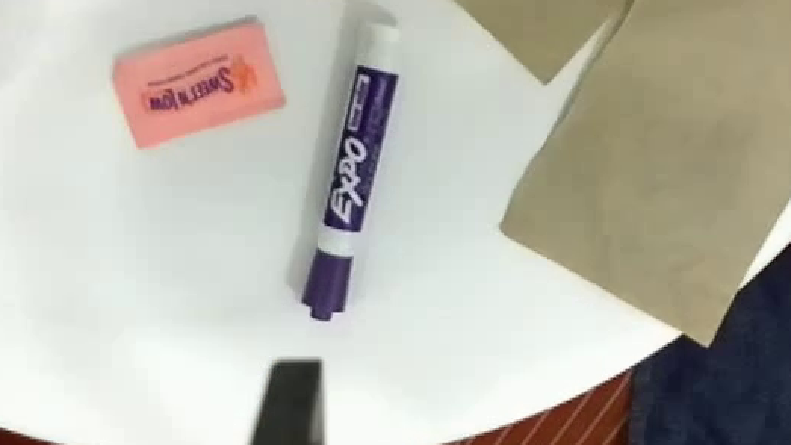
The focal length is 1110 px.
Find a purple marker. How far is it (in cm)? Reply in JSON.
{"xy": [372, 87], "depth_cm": 43.2}
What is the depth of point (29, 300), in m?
0.443
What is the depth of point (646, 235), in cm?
47.8
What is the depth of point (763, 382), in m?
0.768
